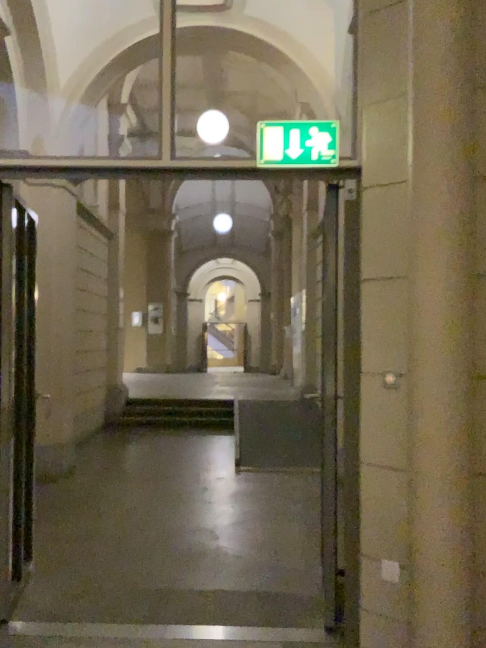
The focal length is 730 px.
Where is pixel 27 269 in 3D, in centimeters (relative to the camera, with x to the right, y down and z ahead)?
(-115, -29, 389)

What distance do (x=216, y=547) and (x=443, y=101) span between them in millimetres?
3113

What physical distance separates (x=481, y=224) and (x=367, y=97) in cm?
82

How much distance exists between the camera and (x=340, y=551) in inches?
138

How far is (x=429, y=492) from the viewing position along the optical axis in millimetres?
2427

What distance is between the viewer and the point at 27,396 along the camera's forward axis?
3.91m

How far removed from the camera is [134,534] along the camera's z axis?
15.8 ft

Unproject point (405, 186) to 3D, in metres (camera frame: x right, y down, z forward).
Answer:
(0.62, -0.52, 2.82)

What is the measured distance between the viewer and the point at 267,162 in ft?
10.9

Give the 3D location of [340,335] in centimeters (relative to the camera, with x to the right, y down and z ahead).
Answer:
(46, 5, 347)

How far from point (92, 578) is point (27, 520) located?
0.47 m

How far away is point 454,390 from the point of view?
7.84ft

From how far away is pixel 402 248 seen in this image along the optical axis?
301 centimetres

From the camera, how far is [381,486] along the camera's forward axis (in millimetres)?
3185

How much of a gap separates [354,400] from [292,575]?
1233mm

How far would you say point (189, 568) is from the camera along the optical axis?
4152 mm
